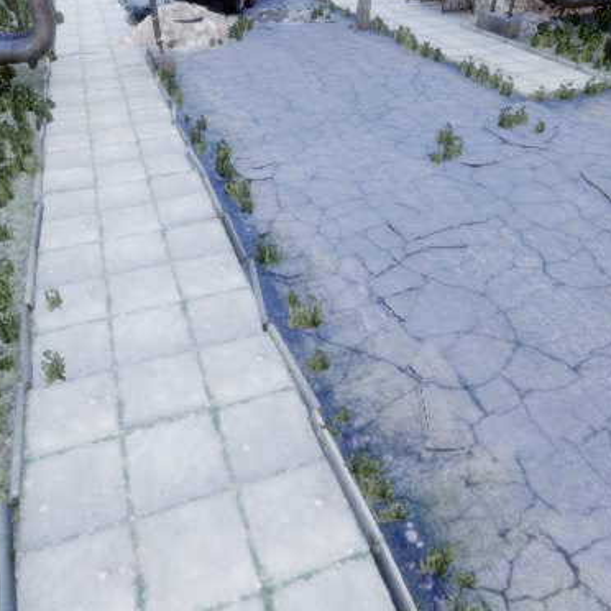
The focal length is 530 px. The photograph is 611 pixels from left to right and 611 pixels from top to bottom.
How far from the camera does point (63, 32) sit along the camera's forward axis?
19.5m

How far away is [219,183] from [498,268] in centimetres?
530

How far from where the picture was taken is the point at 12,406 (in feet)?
19.7

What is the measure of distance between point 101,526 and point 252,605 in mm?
1591

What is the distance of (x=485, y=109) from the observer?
1315 centimetres

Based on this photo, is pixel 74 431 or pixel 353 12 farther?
pixel 353 12

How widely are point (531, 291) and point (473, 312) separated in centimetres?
105

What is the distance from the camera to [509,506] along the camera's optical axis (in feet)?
17.0

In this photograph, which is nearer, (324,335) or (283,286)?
(324,335)

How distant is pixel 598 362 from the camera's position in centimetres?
662

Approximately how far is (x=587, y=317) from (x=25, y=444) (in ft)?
23.3

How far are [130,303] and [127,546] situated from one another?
3.47 metres

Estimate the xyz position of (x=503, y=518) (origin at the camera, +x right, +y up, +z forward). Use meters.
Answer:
(1.84, -1.96, 5.11)

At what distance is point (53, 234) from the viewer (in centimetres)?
871

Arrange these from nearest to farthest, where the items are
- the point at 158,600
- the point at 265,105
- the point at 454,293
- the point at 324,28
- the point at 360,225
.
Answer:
the point at 158,600 → the point at 454,293 → the point at 360,225 → the point at 265,105 → the point at 324,28

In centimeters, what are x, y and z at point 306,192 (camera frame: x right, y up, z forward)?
(0, 216, 982)

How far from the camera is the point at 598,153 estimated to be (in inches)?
439

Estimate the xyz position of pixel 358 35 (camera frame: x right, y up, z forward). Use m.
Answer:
(1.96, 10.07, 18.94)

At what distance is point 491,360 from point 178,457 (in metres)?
3.88

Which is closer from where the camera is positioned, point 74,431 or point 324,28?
point 74,431

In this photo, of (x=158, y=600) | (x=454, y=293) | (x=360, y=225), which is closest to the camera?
(x=158, y=600)

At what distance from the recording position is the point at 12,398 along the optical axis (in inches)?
240

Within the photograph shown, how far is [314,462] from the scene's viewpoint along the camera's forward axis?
5.52 metres
